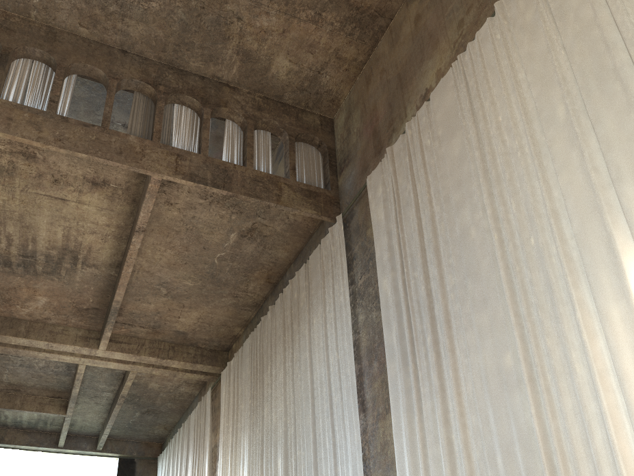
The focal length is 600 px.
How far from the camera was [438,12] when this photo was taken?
1015 centimetres

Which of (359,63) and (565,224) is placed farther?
(359,63)

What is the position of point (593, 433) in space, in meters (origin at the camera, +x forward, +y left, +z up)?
(5.11, -2.42, -1.69)

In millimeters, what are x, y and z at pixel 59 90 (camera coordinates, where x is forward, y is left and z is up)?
(10679, 4411, 2493)

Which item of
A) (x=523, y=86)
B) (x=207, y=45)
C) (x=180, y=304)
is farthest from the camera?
(x=180, y=304)

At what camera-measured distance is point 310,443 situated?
1043 centimetres

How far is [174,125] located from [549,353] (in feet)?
27.9

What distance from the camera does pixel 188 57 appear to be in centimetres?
1211

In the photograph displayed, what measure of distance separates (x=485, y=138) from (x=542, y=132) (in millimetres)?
896

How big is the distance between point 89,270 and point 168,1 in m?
6.08

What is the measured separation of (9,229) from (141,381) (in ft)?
26.2

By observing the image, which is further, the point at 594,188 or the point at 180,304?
the point at 180,304

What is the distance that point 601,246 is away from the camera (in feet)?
18.6

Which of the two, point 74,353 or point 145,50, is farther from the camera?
point 74,353

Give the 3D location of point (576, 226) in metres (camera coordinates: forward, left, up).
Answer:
(5.95, -2.51, 0.10)

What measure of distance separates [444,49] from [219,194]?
4851 millimetres

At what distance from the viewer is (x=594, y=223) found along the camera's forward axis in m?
5.82

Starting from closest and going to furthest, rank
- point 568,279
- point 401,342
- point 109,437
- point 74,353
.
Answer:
point 568,279
point 401,342
point 74,353
point 109,437

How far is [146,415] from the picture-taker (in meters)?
21.2

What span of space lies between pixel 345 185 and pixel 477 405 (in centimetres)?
626

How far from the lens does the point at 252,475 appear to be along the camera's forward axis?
41.7ft

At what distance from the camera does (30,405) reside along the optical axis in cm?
1918

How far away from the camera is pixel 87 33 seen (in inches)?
457
